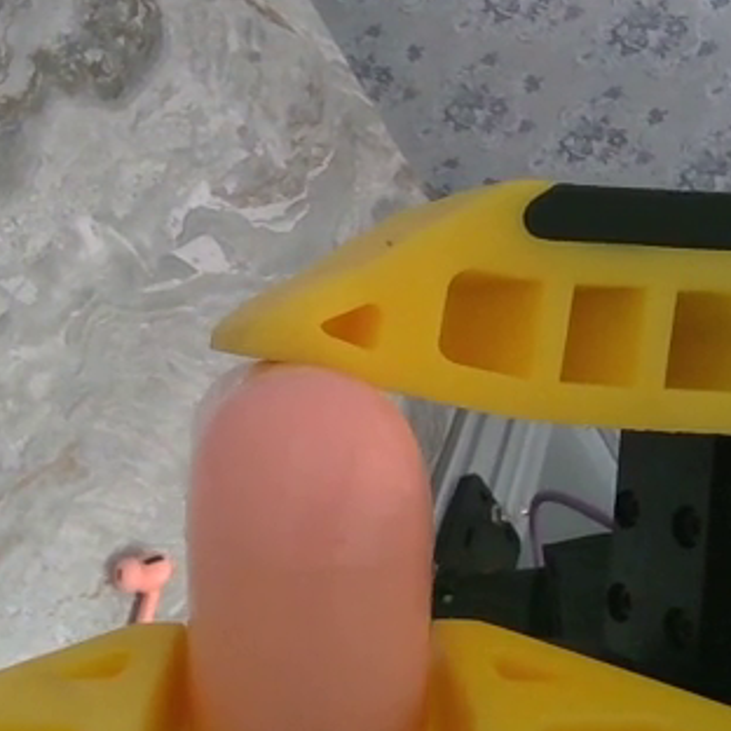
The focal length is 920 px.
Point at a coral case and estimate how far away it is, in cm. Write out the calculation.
Position in the image: (310, 561)
Edge pixels: (188, 618), (429, 618)
Size in the image = 429 - 188 = 241 px
Real size ≈ 2.0 cm
Distance = focal length * real size / size in the image = 920 * 2.0 / 241 = 7.6 cm
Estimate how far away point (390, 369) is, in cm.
8.7
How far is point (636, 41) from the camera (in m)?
0.600
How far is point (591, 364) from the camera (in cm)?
9.5
